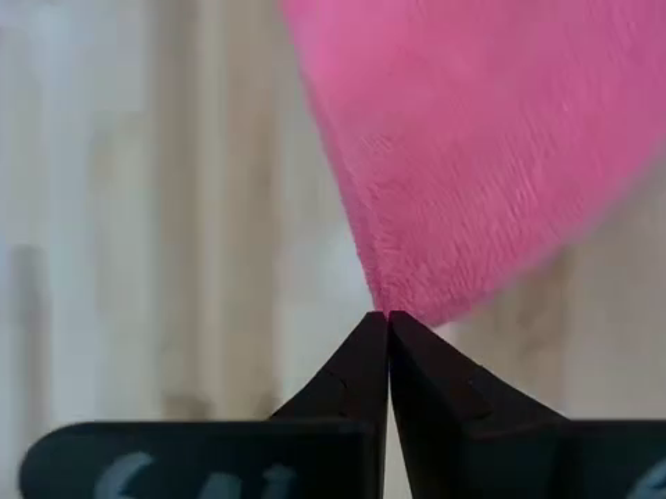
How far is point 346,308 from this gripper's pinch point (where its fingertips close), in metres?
0.11

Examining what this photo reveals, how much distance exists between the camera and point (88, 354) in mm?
284

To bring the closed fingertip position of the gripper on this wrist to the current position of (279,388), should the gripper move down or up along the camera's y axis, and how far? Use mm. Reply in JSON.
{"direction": "down", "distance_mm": 53}

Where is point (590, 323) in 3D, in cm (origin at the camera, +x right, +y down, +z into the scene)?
(10.4, 3.0, 17.9)

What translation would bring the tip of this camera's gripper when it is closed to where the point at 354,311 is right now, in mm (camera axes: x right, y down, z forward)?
(-2, 10, 107)

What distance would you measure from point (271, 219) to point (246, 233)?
17mm

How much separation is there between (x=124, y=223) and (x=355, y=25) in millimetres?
171

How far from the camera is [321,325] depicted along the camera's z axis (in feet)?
0.73

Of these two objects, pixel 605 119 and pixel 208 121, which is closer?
pixel 605 119

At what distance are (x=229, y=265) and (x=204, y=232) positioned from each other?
0.078 feet

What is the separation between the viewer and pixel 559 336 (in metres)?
0.18

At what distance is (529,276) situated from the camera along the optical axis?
18.6 centimetres

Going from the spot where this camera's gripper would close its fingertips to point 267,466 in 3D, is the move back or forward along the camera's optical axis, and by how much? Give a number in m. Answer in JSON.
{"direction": "back", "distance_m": 0.073}

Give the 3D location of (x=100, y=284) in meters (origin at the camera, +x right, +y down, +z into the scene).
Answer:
(-0.143, 0.022, 0.277)

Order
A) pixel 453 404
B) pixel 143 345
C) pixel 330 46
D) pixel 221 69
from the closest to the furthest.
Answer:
pixel 453 404 → pixel 330 46 → pixel 221 69 → pixel 143 345

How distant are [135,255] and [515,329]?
0.21 metres

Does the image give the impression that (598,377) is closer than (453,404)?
No

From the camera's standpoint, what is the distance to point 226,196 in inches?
9.44

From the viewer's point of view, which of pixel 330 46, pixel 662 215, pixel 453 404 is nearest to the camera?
pixel 453 404

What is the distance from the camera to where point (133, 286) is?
0.27 metres

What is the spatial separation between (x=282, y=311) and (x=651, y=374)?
163mm

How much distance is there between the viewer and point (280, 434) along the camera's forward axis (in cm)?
3.5

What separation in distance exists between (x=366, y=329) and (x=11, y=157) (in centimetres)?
31.4

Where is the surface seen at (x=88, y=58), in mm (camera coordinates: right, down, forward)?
(-147, -115, 272)

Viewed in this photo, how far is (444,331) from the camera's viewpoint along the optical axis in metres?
0.20

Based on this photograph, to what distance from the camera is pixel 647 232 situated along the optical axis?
0.557 ft

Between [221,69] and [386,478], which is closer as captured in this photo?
[386,478]
